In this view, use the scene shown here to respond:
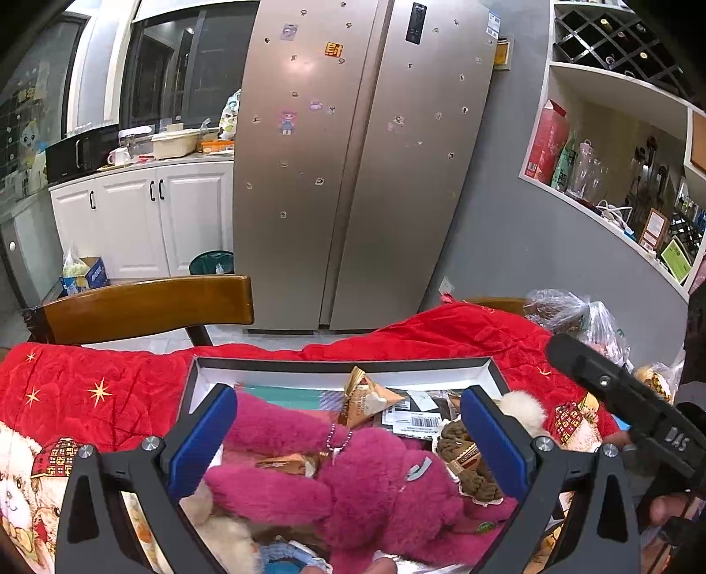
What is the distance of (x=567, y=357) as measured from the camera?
3.95 inches

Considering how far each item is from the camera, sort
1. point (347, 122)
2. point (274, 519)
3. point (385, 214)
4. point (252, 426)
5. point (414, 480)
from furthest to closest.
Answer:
point (385, 214) > point (347, 122) > point (252, 426) > point (414, 480) > point (274, 519)

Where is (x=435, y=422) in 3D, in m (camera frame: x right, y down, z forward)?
(0.076, 0.102, 0.210)

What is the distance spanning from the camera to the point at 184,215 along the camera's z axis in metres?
1.192

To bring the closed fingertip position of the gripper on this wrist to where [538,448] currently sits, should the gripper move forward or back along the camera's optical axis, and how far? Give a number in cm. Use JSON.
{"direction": "back", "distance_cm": 7.1}

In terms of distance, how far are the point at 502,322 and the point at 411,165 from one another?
75.8 cm

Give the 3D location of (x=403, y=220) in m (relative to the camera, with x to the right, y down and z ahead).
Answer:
(0.227, -0.339, 1.047)

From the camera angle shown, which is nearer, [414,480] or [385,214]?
[414,480]

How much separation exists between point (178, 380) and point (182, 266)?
1.442 m

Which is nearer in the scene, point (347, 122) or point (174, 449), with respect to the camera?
point (174, 449)

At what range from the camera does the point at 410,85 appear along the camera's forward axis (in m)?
0.695

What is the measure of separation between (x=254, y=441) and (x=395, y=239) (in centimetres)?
103.7

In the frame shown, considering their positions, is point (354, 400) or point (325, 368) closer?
point (354, 400)

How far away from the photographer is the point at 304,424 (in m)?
0.169

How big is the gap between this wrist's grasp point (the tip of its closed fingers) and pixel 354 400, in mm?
91

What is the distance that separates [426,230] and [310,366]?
1.008 m

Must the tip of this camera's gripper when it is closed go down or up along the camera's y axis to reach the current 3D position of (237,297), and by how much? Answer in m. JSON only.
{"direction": "up", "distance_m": 0.045}

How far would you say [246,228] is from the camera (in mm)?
942

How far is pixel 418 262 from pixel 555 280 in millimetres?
635

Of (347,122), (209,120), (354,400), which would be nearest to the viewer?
(354,400)

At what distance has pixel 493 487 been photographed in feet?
0.457

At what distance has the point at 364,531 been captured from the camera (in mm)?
120

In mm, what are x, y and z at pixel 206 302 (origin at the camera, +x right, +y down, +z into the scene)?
(-205, -3, 357)

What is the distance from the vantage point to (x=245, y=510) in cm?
11.6

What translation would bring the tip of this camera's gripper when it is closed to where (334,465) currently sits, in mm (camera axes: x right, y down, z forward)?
(-8, 64, 14)

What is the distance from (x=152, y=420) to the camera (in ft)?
0.614

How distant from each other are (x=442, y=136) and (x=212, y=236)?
122.8 centimetres
